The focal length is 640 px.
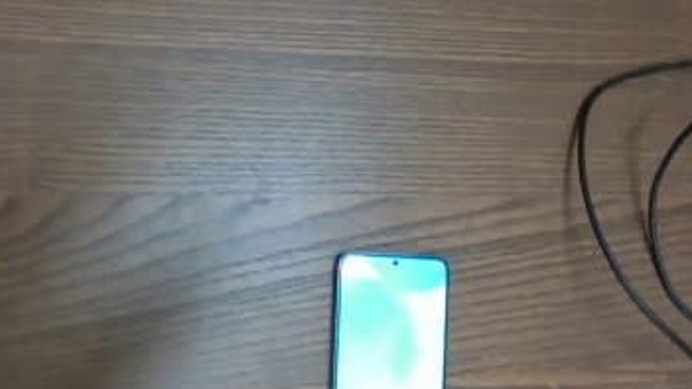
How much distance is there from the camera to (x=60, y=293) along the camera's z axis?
35.2 cm

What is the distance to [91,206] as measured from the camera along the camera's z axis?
1.191 ft

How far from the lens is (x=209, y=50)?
0.395 metres

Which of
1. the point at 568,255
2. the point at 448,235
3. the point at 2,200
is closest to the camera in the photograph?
the point at 2,200

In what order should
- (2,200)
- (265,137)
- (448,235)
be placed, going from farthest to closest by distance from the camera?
(448,235), (265,137), (2,200)

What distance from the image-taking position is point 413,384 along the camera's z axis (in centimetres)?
40.7

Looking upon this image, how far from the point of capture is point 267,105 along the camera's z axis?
0.403 m

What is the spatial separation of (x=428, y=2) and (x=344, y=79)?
83mm

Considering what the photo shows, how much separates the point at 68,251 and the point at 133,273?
1.53 inches

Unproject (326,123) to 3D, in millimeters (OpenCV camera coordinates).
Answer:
(-14, -45, 415)

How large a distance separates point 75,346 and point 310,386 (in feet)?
0.468

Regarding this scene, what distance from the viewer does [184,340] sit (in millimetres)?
372

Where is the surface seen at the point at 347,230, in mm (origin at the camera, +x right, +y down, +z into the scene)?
(0, 23, 412)

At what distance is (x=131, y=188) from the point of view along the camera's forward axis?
371 millimetres

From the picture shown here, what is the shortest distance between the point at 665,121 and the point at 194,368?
1.263 ft

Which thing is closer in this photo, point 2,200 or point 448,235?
point 2,200

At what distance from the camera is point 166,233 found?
37.5 cm

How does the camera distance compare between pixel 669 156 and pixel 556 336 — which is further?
pixel 669 156

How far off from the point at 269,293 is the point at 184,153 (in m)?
0.100

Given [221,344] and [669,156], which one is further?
[669,156]

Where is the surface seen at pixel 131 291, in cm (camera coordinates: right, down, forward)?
(-12.6, 5.7, 36.5)

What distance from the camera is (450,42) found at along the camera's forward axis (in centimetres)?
44.9

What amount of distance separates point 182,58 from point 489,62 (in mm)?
209
